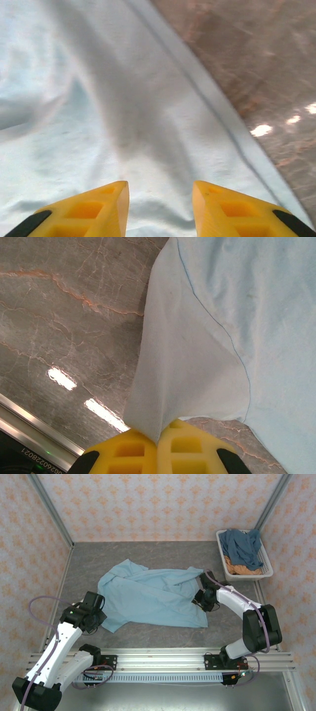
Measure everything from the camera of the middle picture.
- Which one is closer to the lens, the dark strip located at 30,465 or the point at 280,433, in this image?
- the dark strip located at 30,465
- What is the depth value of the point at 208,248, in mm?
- approx. 200 millimetres
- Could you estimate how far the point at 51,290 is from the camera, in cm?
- approx. 18.4 centimetres
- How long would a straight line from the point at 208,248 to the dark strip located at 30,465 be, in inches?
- approx. 11.2 inches
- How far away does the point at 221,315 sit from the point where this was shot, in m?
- approx. 0.208 metres
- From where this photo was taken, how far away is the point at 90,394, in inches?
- approx. 7.9 inches
